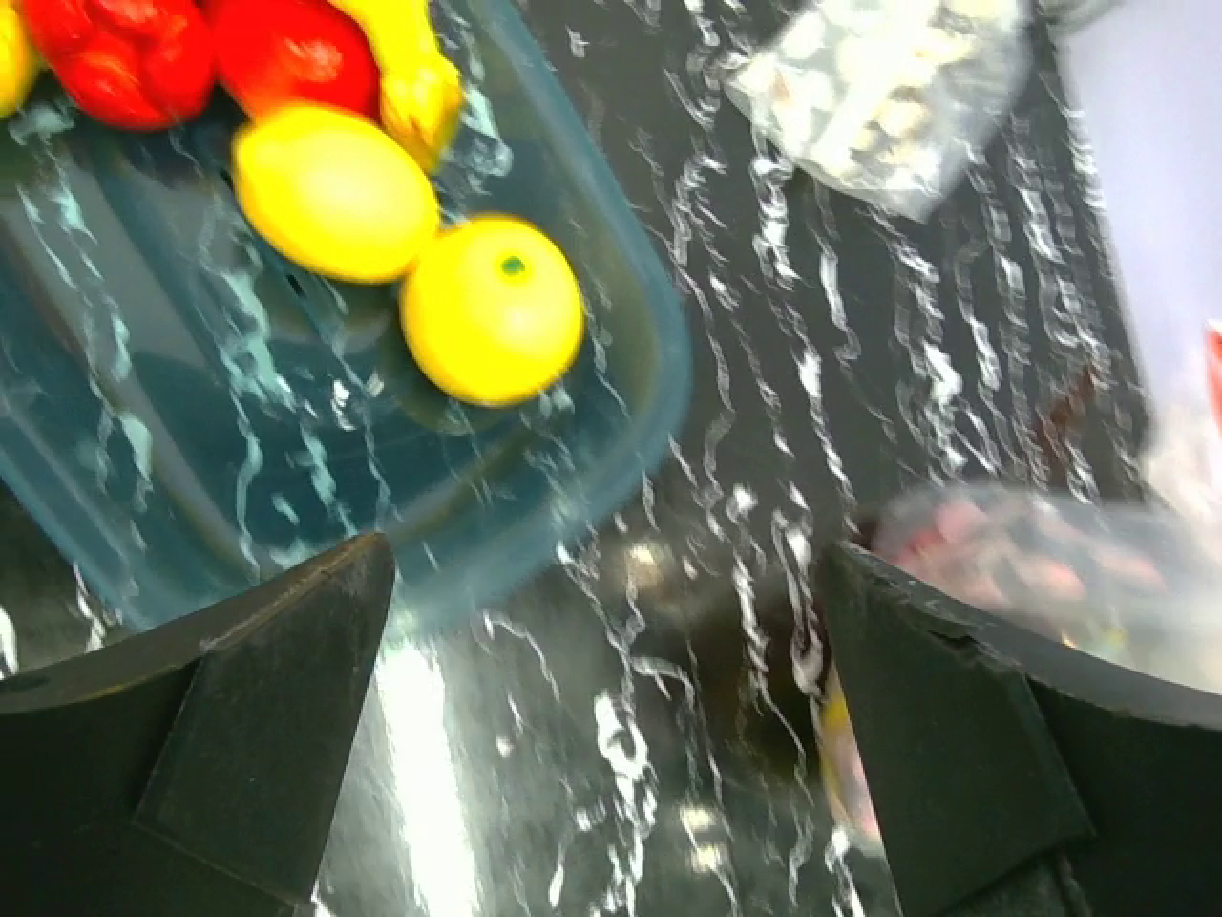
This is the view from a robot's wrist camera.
Prompt: Is the lemon seen at (489, 300) small enough across to fit a 20cm opening?
Response: yes

Prompt: How far is the lemon seen at (489, 300) from me, looking through this camera?
Response: approximately 30.6cm

